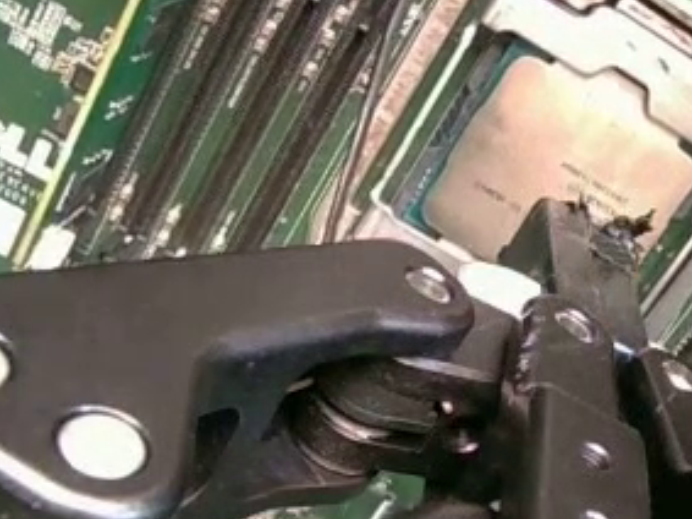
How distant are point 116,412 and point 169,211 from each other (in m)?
0.130

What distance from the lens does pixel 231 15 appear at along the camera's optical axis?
185mm

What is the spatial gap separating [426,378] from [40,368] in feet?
0.149

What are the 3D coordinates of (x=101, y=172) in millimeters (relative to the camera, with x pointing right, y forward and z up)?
(-46, 194, 16)

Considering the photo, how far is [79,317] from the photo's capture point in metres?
0.081

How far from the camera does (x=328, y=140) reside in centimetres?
19.3

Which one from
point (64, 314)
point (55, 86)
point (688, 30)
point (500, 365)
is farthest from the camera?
point (55, 86)

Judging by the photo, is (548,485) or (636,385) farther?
(636,385)

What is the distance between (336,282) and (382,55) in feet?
0.303

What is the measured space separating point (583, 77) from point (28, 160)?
0.363 ft

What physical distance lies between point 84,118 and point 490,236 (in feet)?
0.250

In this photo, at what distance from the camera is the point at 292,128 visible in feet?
0.633

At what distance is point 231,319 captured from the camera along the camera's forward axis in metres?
0.090

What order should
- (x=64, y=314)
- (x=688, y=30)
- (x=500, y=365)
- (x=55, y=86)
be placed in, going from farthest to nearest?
(x=55, y=86), (x=688, y=30), (x=500, y=365), (x=64, y=314)

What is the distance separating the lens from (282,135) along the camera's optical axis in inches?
7.62

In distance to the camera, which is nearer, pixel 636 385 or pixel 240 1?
pixel 636 385

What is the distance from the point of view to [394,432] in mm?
109

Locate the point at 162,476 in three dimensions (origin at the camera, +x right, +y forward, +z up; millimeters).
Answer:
(-13, 70, -15)

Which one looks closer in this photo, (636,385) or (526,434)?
(526,434)

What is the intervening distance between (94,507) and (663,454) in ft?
0.215

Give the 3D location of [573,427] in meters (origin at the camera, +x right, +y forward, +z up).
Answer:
(0.022, 0.092, -0.016)

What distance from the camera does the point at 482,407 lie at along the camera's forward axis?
0.111 m

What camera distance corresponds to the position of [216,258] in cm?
9.8
